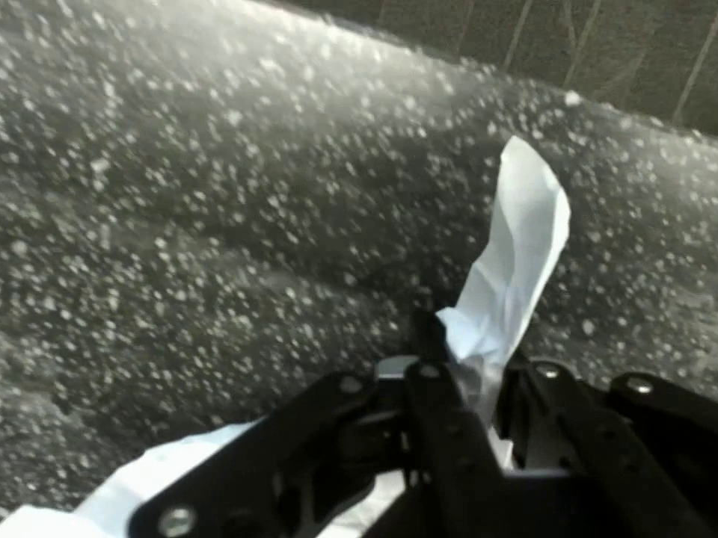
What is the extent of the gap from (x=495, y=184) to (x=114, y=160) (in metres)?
0.114

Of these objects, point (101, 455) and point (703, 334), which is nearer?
point (703, 334)

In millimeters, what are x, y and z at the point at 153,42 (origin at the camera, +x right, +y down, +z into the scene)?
(-58, -64, 155)

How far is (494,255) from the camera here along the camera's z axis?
15.1 centimetres

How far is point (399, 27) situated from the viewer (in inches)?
37.13

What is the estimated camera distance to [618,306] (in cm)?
16.8

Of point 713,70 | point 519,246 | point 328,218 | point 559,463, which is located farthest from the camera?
point 713,70

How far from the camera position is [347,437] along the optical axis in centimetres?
11.4

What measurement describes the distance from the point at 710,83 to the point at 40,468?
3.627ft

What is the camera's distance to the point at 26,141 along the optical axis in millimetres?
165

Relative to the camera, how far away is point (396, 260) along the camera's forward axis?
0.168 meters

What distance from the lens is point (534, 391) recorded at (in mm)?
125

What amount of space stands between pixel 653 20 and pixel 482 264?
3.231 ft

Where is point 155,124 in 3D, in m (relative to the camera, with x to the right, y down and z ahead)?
(-0.060, -0.043, 0.161)

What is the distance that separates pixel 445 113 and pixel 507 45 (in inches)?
34.95

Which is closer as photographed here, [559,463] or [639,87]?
[559,463]

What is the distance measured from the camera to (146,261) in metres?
0.173

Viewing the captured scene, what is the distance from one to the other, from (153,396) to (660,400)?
152 millimetres

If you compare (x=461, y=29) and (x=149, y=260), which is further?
(x=461, y=29)

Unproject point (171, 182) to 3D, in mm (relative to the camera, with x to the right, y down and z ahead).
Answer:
(-57, -26, 166)

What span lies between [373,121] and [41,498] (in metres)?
0.180

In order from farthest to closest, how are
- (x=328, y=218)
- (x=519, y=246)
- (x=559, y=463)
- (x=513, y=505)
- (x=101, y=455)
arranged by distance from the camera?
(x=101, y=455) > (x=328, y=218) > (x=519, y=246) > (x=559, y=463) > (x=513, y=505)

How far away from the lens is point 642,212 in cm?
16.0
